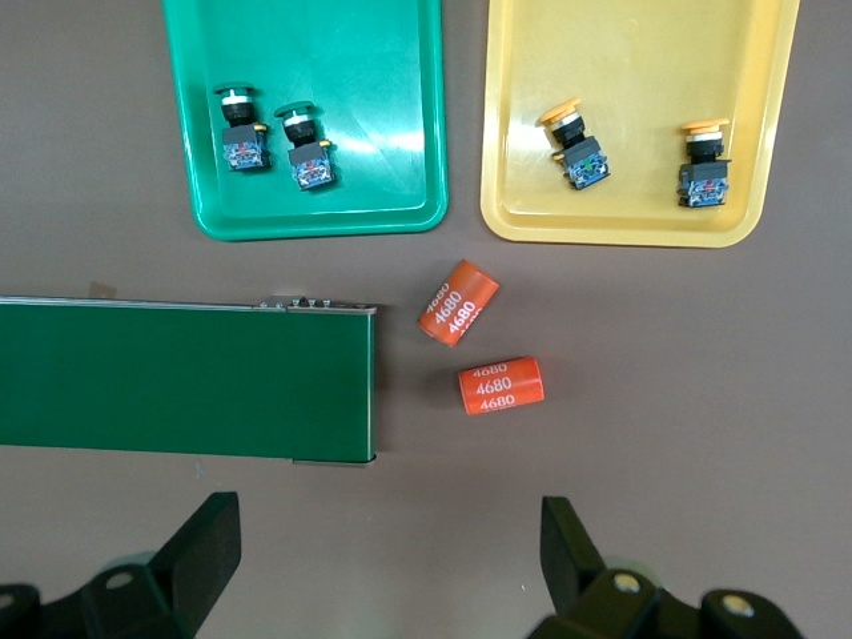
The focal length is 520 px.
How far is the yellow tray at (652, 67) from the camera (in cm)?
47.0
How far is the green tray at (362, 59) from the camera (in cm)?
49.6
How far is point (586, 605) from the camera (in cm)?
9.9
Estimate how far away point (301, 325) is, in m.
0.482
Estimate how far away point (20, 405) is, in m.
0.507
